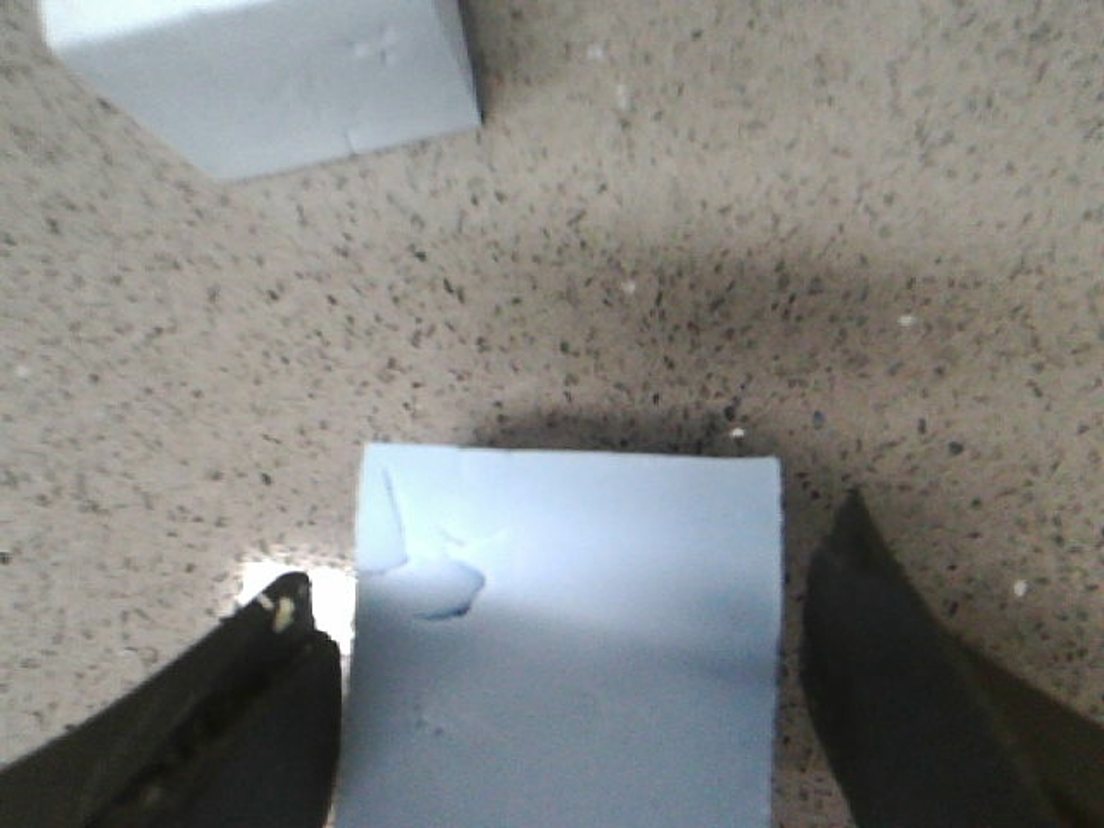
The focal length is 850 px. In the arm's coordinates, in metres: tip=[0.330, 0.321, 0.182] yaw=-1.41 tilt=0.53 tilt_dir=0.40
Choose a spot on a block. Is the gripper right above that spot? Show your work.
Block: at (587, 727)
Where the gripper would land: (568, 627)
Gap right in the image ~ 0.003 m
Gap up in the image ~ -0.012 m
Image right, in the arm's axes = (cos(yaw), sin(yaw)) = (cos(-1.41), sin(-1.41)) = (0.160, -0.987)
Image up, in the arm's axes = (-sin(yaw), cos(yaw)) = (0.987, 0.160)
Move = gap right * image right + gap up * image up = 0.003 * (0.160, -0.987) + (-0.012) * (0.987, 0.160) = (-0.011, -0.005) m
New position = tip + move = (0.330, 0.321) + (-0.011, -0.005) = (0.319, 0.316) m
Distance to move = sqrt((-0.011)**2 + (-0.005)**2) = 0.012 m
Lined up (within 0.02 m)? 0.012 < 0.02, so yes
